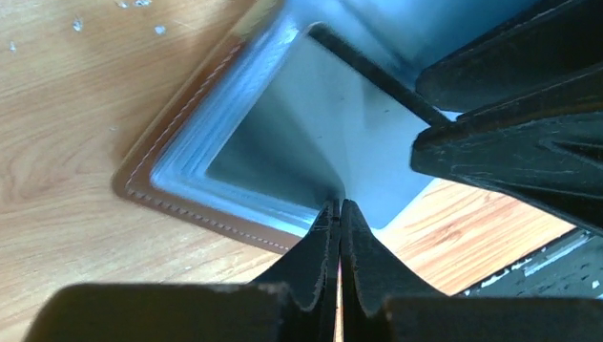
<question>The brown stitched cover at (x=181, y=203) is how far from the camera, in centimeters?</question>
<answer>Looks like 14.1 cm.</answer>
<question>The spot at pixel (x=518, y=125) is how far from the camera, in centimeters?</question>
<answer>Looks like 8.8 cm.</answer>
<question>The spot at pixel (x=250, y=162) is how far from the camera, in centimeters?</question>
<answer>Looks like 13.9 cm.</answer>
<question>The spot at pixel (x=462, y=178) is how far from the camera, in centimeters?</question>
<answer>Looks like 11.3 cm.</answer>
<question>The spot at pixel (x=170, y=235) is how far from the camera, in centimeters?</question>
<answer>Looks like 14.8 cm.</answer>
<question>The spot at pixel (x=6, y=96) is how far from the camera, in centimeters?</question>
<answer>Looks like 10.6 cm.</answer>
